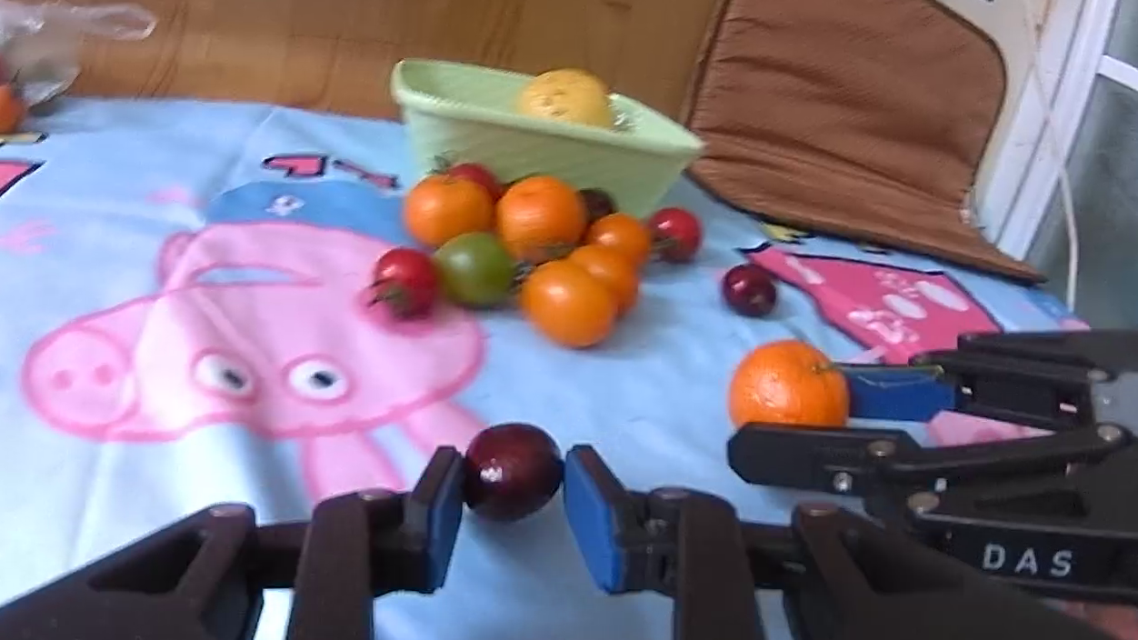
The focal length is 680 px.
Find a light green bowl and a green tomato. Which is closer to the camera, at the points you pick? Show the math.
Light green bowl: at (459, 113), depth ≈ 31.4 cm
Green tomato: at (474, 265), depth ≈ 25.1 cm
Compare the depths: 25.1 < 31.4
Answer: green tomato
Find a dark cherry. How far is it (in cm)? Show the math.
Position in the image: (514, 465)
Edges: (513, 423), (513, 521)
Size in the image = 521 - 423 = 98 px
True size ≈ 2.3 cm
Distance from the camera = focal length * true size / size in the image = 680 * 2.3 / 98 = 16.0 cm
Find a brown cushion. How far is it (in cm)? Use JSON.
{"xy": [843, 100], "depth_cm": 55.4}
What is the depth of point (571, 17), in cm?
50.7
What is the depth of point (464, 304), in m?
0.261
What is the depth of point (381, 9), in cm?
47.9
